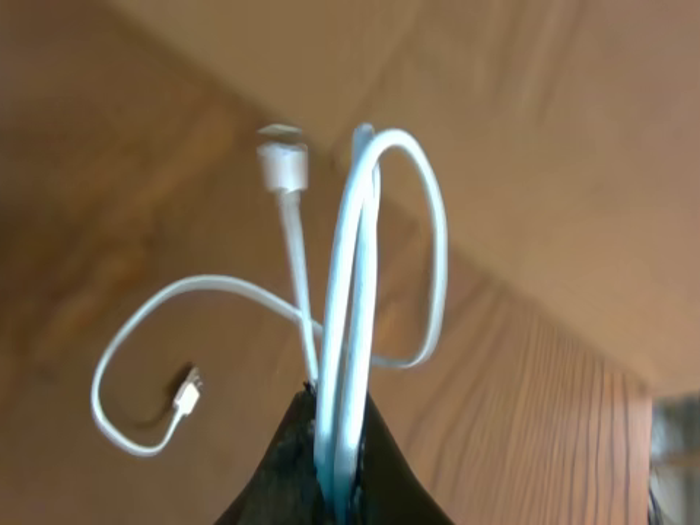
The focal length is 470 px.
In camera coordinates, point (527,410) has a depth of 40 centimetres.
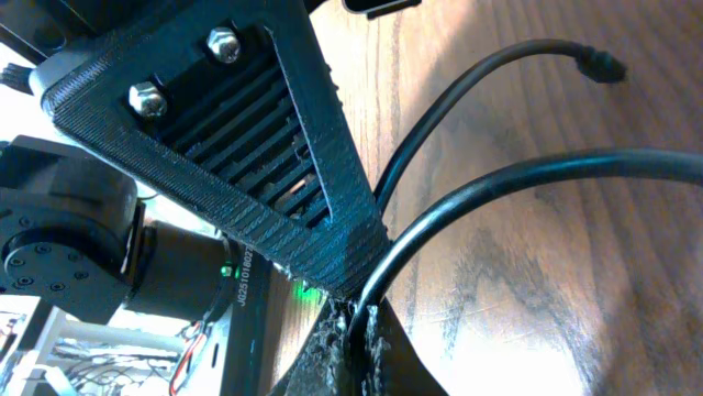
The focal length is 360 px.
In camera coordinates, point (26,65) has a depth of 9 centimetres.
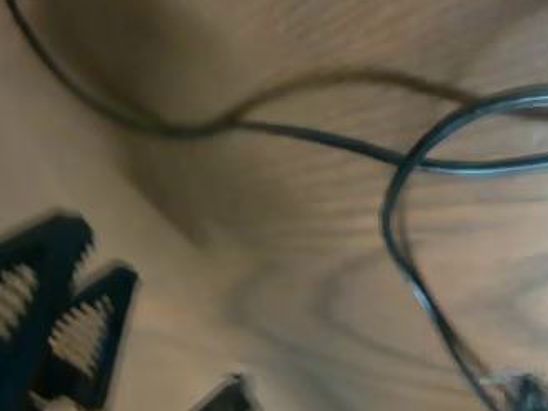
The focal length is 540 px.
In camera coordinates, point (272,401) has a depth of 39 centimetres.
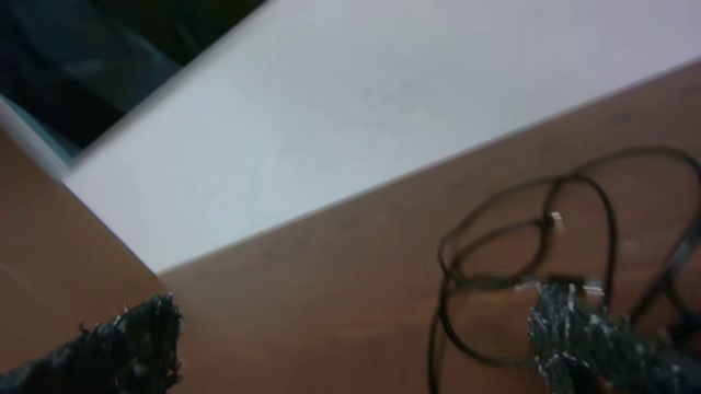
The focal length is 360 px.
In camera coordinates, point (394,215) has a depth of 56 centimetres.
